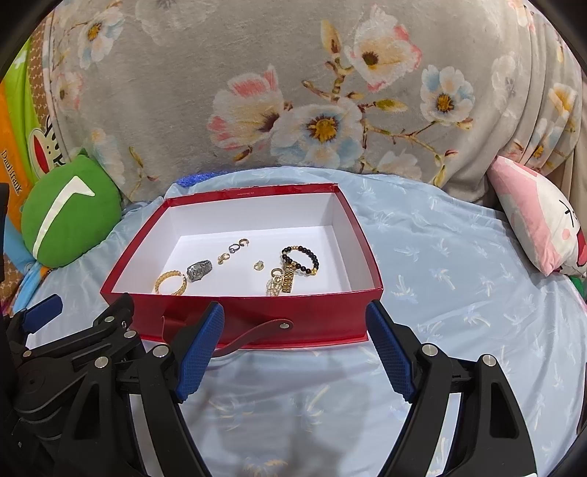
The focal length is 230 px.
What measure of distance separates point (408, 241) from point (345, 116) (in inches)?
11.69

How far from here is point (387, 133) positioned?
456mm

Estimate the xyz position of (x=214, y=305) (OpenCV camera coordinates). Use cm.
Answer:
(-4.2, 3.0, 11.0)

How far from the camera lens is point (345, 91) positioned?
15.12 inches

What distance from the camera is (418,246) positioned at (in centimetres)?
38.3

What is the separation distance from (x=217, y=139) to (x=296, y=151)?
187 mm

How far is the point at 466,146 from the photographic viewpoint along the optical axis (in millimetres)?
412

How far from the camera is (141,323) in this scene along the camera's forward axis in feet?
0.747

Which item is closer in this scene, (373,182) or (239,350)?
(239,350)

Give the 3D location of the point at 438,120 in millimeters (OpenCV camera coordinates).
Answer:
(343, -303, 403)

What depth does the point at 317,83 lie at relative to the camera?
374 mm

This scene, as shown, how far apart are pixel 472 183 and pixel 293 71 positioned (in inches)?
21.19

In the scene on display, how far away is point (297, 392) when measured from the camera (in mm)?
202

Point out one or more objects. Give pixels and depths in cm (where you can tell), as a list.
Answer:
- red strap [253, 332]: 21.0 cm
- silver watch [200, 270]: 33.8 cm
- gold cuff bracelet [170, 282]
- green round cushion [68, 217]
- grey floral blanket [293, 91]: 39.0 cm
- black bead bracelet [301, 258]

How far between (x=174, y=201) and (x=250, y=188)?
153 millimetres

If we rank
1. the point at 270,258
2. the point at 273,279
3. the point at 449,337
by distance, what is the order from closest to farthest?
1. the point at 449,337
2. the point at 273,279
3. the point at 270,258

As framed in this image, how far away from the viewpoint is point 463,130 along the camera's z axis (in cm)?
40.2

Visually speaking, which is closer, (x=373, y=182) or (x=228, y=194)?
(x=228, y=194)
